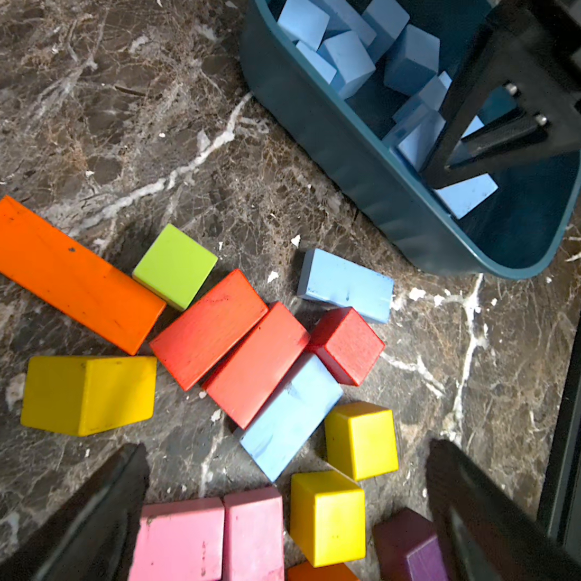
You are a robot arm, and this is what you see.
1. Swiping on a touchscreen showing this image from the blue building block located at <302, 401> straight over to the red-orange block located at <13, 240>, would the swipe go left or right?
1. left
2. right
1. left
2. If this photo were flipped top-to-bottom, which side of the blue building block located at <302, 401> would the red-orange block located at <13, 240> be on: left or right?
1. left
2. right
1. left
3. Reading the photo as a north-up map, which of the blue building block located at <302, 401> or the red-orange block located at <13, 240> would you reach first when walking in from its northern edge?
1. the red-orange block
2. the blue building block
1. the red-orange block
